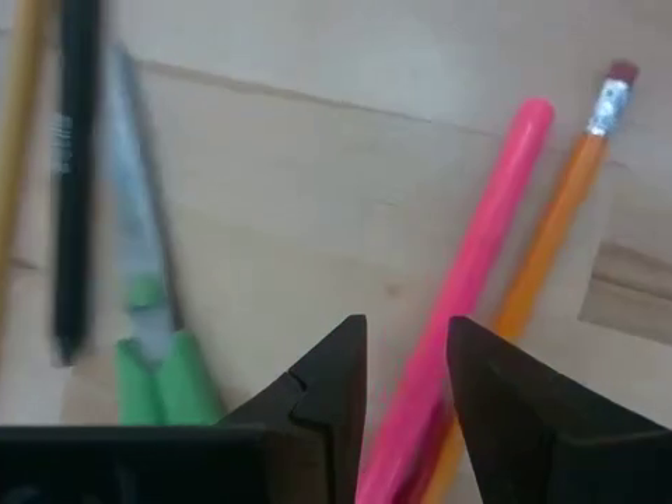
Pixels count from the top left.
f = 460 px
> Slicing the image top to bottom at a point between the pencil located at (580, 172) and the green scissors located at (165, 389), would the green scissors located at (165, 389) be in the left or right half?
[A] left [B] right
[A]
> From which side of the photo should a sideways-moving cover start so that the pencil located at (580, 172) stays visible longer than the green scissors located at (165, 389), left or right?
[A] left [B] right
[A]
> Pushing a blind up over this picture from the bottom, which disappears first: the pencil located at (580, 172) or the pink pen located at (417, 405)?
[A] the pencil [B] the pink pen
[B]
